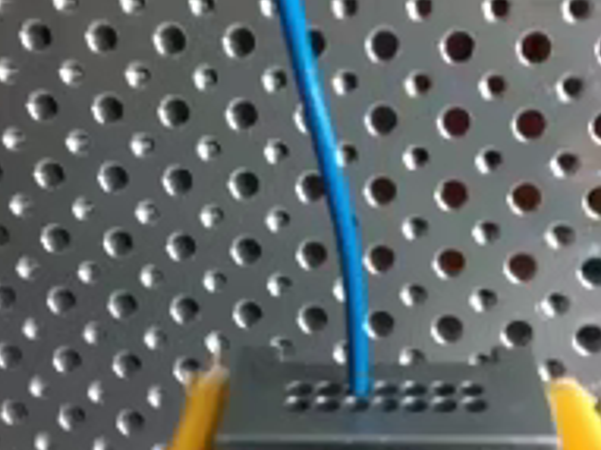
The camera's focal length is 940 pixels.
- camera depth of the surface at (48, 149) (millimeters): 289
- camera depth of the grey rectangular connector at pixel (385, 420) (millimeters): 111
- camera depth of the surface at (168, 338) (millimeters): 295
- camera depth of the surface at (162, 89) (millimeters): 275
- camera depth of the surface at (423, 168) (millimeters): 261
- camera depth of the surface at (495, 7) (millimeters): 250
